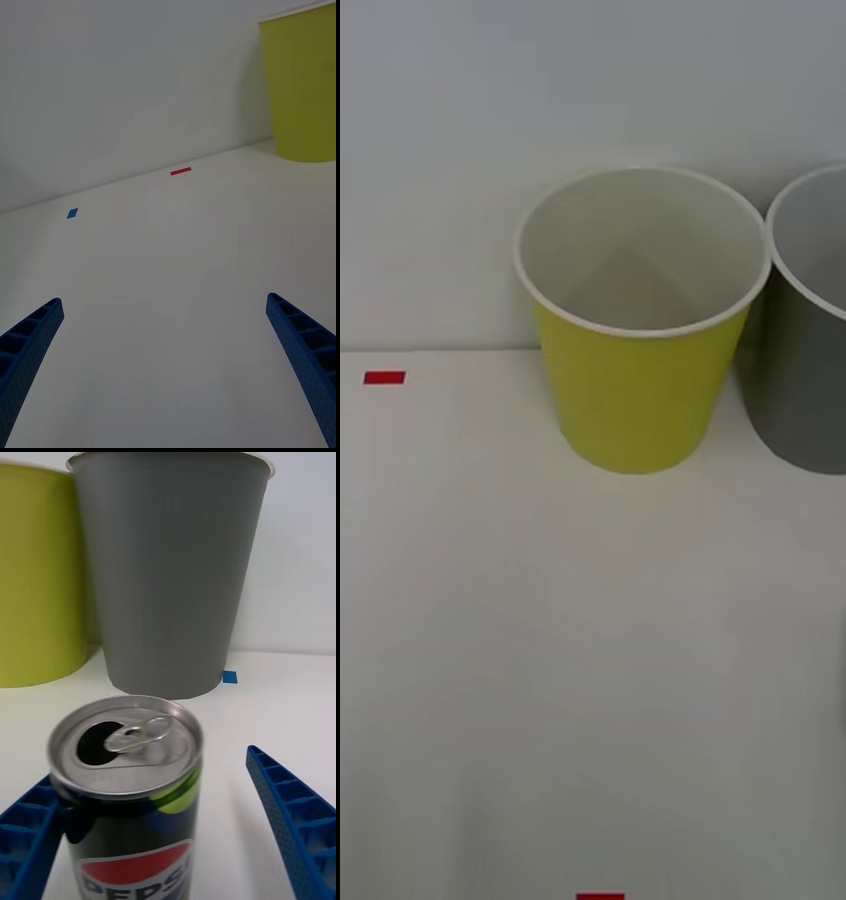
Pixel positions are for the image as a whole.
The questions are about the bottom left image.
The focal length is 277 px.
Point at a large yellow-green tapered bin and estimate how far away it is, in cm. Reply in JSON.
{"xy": [39, 577], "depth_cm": 29.6}
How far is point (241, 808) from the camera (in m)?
0.19
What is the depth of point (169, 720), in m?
0.10
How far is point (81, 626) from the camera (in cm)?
37.9
